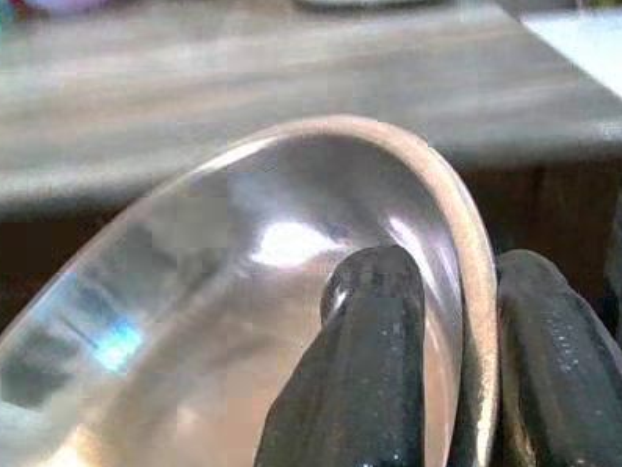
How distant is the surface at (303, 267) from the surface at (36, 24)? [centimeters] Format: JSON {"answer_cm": 85.0}
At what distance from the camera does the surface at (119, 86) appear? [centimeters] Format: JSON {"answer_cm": 60.8}
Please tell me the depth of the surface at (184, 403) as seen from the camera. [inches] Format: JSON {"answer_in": 7.4}
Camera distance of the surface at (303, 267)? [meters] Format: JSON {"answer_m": 0.179}
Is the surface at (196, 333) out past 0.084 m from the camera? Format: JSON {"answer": true}
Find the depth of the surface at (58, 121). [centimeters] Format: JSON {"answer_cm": 54.4}
